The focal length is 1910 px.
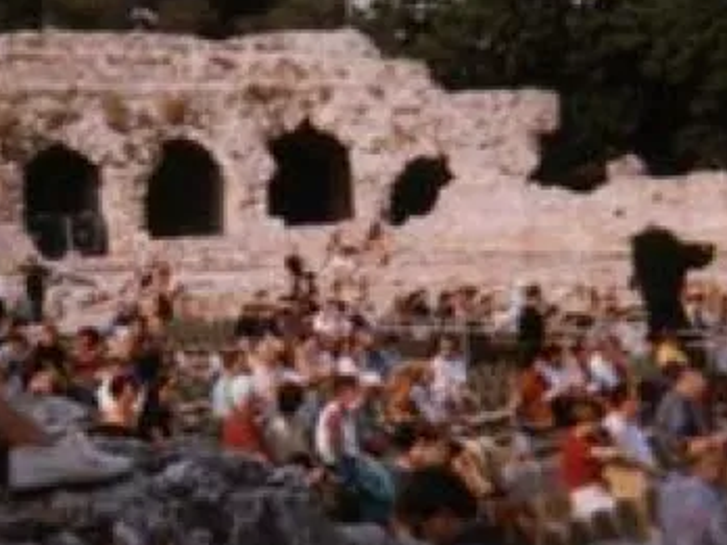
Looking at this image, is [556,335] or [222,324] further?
[222,324]

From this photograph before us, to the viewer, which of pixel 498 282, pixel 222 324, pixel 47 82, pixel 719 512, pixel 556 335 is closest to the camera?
pixel 719 512

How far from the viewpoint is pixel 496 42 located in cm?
2872

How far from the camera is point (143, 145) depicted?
30321 millimetres

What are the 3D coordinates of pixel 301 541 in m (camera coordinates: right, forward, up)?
(-0.09, 2.73, -0.39)

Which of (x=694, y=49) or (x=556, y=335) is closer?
(x=694, y=49)

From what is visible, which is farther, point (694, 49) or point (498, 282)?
point (498, 282)

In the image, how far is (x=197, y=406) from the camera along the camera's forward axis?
1095 cm

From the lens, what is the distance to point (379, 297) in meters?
24.2

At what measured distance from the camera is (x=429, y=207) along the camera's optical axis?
32608 millimetres

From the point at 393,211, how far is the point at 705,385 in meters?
27.2

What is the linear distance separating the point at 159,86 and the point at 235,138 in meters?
1.50

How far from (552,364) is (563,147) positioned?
2022 cm

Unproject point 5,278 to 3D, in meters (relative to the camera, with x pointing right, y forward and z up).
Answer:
(-4.61, 24.41, -0.08)

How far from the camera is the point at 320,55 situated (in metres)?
31.9

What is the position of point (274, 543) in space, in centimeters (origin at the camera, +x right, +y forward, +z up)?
(-13, 270, -38)

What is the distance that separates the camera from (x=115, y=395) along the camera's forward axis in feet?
28.0

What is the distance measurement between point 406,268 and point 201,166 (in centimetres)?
656

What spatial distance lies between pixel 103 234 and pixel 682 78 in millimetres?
17516

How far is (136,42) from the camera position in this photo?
3110 cm

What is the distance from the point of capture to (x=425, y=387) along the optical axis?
10.2 meters

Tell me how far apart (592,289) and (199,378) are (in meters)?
4.28

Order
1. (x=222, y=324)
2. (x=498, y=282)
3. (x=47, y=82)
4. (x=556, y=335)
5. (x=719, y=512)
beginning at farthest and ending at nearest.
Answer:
1. (x=47, y=82)
2. (x=498, y=282)
3. (x=222, y=324)
4. (x=556, y=335)
5. (x=719, y=512)
